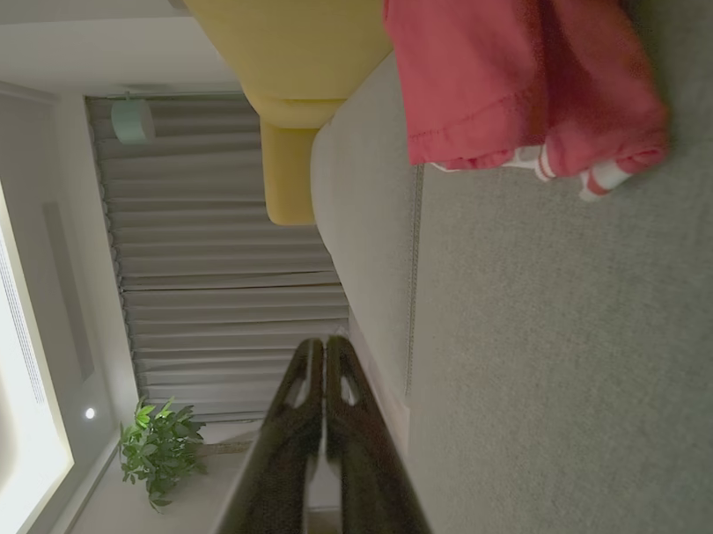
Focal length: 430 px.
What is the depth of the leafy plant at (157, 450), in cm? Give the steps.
Real span ≈ 71.8 cm
Edge pixels: (124, 480), (193, 420)
Span in the image = √((193 - 124)² + (480 - 420)²) = 91 px
Distance = focal length × real span / span in the image = 430 × 71.8 / 91 = 339.3 cm
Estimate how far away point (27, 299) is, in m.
3.010
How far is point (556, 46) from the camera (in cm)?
13.7
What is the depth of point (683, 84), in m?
0.119
